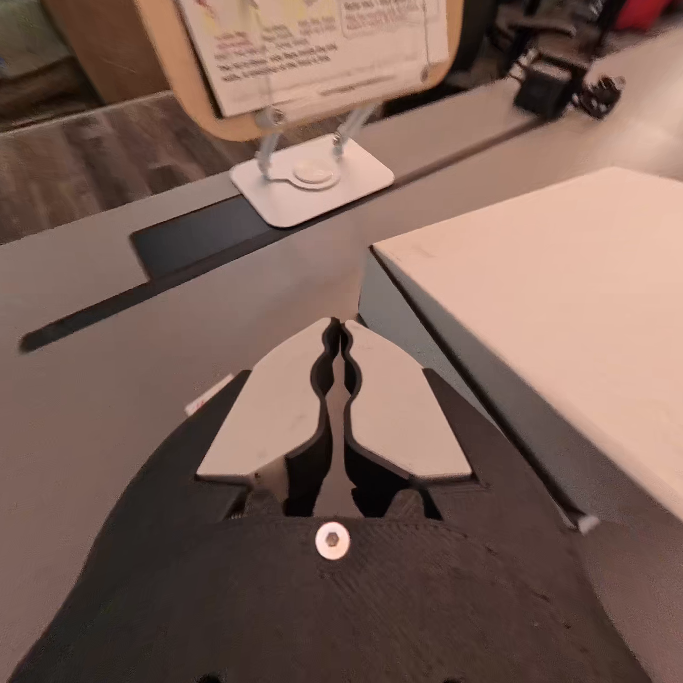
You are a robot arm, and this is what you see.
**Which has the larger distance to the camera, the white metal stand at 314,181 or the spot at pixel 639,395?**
The white metal stand at 314,181 is farther.

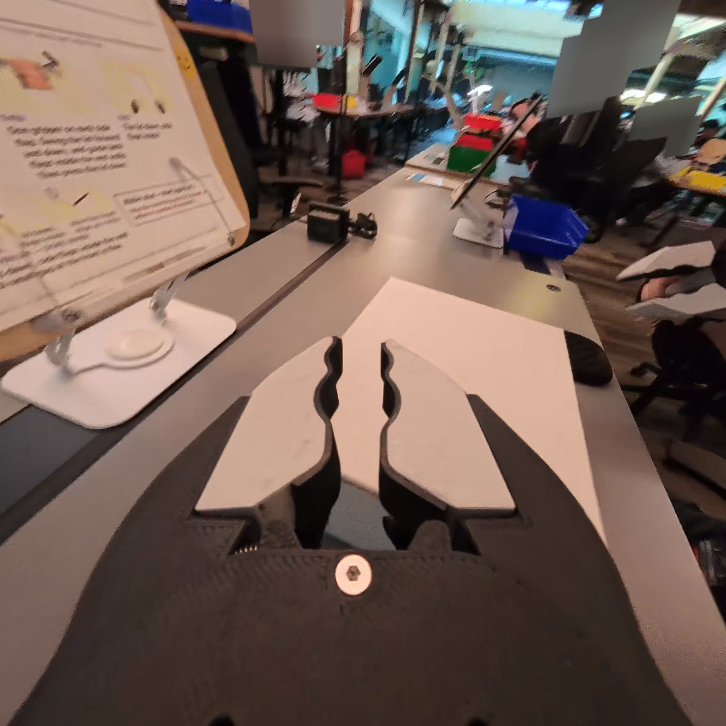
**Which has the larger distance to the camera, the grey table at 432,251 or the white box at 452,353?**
The grey table is farther.

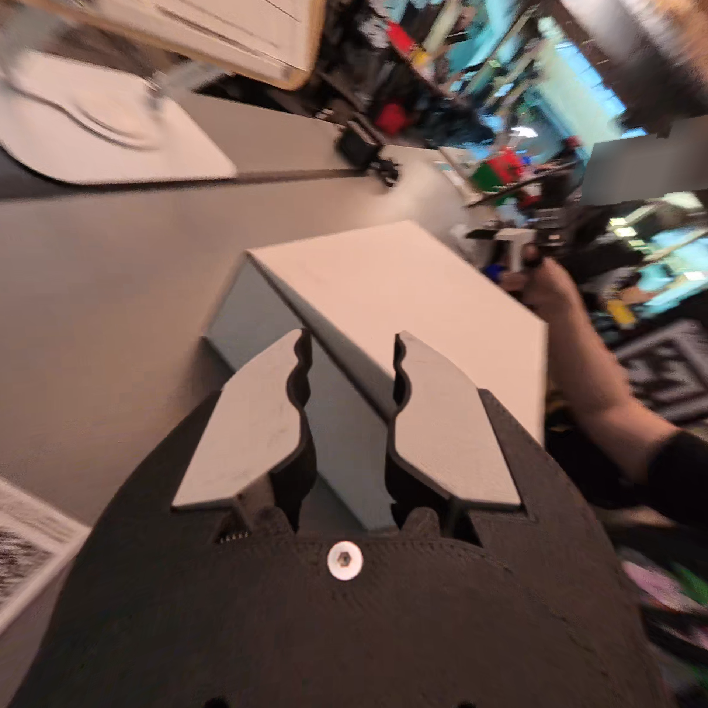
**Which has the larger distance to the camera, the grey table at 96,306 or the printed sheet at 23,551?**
The grey table is farther.

